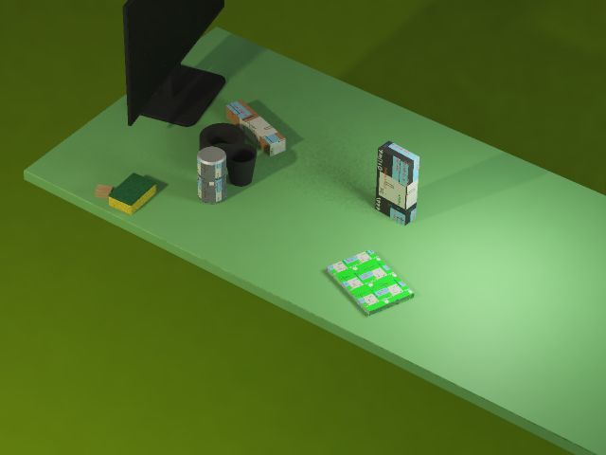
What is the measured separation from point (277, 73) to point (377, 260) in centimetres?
75.2

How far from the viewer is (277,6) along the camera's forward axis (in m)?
6.762

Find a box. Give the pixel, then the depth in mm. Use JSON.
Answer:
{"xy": [256, 128], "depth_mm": 5055}

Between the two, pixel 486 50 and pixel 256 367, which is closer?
pixel 256 367

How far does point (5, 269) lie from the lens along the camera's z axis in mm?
5773

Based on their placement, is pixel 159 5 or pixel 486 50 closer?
pixel 159 5

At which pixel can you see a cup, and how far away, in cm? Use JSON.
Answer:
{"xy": [240, 163], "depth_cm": 488.7}

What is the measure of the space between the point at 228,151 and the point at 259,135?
130mm

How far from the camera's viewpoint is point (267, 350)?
5546 millimetres

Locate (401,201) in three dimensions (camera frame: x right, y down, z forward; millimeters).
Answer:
(221, -59, 4811)

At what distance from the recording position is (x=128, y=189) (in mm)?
4879

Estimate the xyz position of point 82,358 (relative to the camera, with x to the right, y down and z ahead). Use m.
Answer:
(-0.569, 0.339, 5.511)

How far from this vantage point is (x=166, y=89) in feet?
16.981

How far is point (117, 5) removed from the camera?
6752 millimetres

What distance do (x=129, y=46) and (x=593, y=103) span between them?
2015 millimetres

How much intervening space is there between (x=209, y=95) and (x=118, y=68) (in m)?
1.344

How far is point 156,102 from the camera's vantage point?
5.171m

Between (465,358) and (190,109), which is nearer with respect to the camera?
(465,358)

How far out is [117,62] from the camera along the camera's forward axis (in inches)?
256.56
